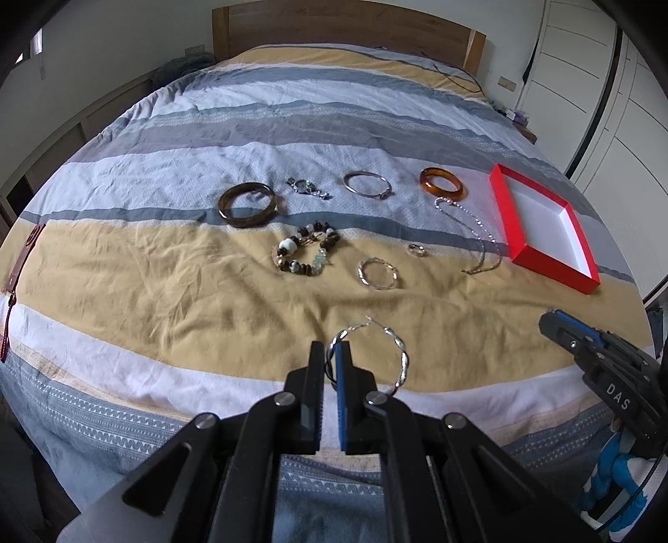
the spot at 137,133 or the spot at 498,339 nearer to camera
The spot at 498,339
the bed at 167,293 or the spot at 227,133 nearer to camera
The bed at 167,293
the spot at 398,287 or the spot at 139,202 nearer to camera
The spot at 398,287
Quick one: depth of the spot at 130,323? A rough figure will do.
0.20 metres
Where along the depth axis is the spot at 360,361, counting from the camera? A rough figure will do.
0.20 metres
